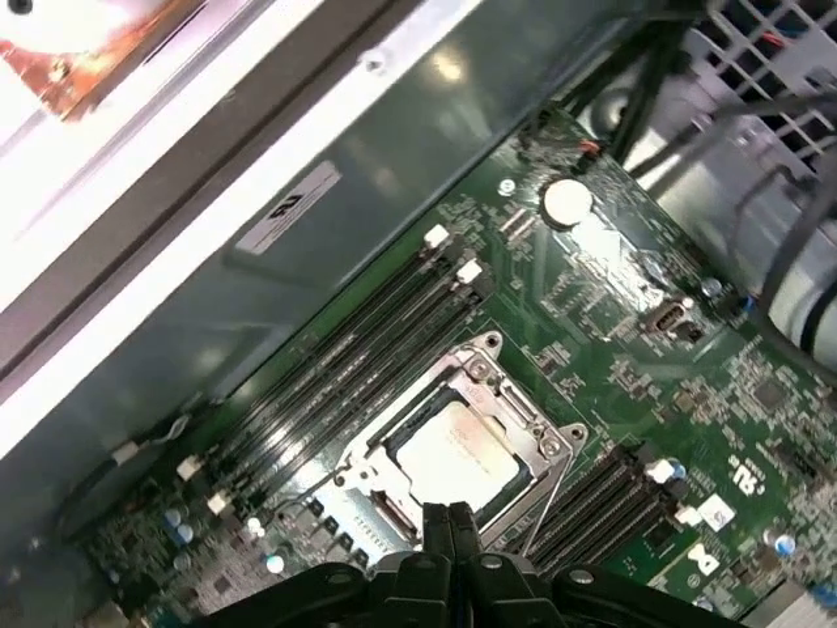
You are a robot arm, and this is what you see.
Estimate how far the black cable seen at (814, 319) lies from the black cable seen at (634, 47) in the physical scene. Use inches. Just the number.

5.9

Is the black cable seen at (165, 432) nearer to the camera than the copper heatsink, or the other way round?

black cable

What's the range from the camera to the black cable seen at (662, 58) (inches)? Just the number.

9.3

